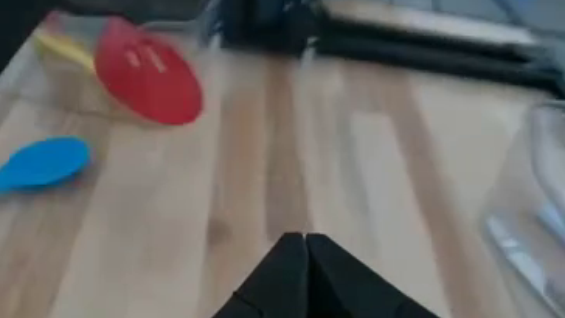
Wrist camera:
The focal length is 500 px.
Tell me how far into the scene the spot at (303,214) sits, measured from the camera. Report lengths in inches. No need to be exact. ~16 inches
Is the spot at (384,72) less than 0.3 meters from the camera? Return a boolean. false
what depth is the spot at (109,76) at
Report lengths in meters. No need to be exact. ~0.31 meters
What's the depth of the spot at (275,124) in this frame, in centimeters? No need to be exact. ~48 centimeters
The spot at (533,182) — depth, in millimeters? ~493 millimeters
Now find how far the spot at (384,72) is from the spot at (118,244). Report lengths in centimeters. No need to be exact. ~38 centimeters
